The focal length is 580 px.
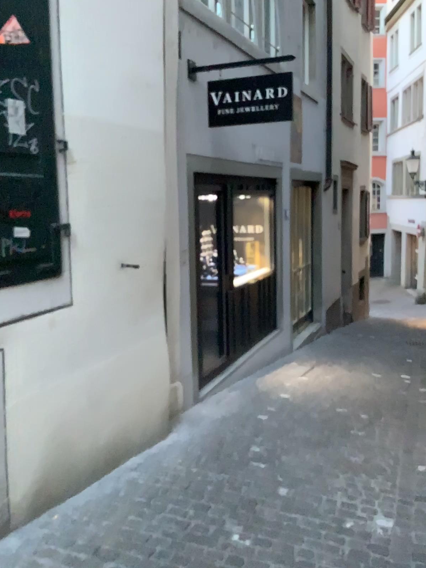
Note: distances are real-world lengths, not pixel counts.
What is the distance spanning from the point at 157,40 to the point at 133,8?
36 centimetres

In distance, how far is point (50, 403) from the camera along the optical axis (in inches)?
115

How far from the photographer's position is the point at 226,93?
15.9 feet

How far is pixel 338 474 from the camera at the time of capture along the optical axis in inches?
145

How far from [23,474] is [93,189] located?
4.91 feet

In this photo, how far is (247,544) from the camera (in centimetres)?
276

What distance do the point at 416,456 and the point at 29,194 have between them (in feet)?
10.3

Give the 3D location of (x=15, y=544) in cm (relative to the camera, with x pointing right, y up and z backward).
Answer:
(-88, -116, -261)

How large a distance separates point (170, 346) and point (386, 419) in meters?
1.93

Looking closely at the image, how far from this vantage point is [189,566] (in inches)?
100

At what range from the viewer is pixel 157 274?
13.4 feet

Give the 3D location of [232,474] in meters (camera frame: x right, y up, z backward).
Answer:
(0.11, -1.16, -3.55)

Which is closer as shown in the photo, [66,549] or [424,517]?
[66,549]

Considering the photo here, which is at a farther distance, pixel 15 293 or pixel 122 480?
pixel 122 480

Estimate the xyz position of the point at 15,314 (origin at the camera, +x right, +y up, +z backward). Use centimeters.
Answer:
(-91, -14, -265)

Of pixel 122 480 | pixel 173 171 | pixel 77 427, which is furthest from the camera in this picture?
pixel 173 171

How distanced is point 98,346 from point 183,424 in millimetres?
1494

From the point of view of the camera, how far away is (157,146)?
12.6 ft

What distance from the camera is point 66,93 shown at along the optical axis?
9.53 ft

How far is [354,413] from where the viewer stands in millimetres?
5025

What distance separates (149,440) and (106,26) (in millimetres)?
2708

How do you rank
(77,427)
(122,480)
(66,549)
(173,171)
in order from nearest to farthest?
1. (66,549)
2. (77,427)
3. (122,480)
4. (173,171)
